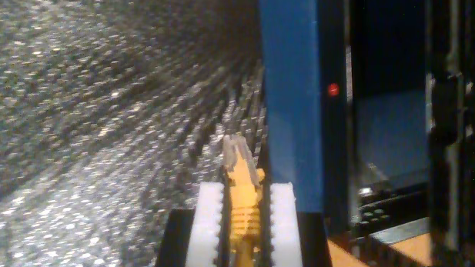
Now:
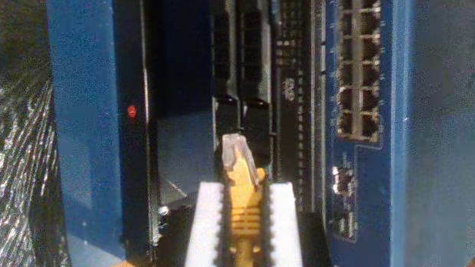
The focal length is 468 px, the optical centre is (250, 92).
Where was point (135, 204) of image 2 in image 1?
[338, 183]
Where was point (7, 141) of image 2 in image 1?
[224, 115]
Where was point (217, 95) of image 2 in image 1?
[433, 71]
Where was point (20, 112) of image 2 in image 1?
[236, 89]
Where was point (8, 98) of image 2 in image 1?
[226, 76]
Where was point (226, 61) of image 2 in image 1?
[446, 33]
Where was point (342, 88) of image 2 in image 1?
out of view
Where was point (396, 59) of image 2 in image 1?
out of view
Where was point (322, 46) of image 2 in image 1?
out of view
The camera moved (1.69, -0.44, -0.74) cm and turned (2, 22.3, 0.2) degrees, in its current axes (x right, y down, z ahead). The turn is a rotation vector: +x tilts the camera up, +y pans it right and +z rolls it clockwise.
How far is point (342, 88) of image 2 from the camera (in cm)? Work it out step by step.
Match in image 1: out of view, so can't triangulate
Estimated depth ~ 27.4 cm
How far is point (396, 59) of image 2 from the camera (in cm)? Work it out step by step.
Match in image 1: out of view, so can't triangulate
Estimated depth ~ 25.2 cm
